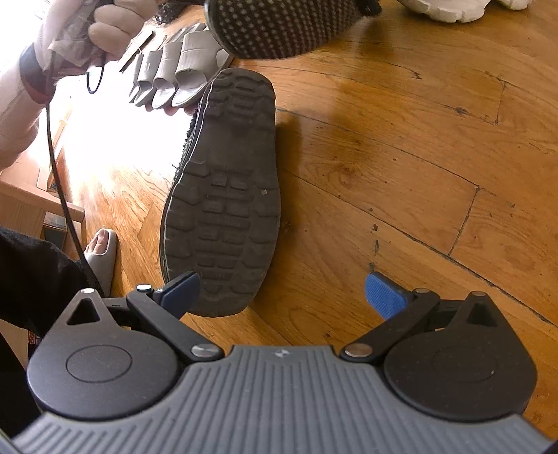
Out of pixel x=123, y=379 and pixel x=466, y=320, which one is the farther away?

pixel x=466, y=320

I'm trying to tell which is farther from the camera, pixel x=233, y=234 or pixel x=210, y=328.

pixel x=210, y=328

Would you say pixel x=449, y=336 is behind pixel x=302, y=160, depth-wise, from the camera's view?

No.

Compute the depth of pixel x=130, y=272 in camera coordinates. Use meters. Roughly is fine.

0.40

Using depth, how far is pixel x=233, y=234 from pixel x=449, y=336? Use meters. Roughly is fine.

0.20

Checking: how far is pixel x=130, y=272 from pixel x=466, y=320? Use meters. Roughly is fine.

0.48

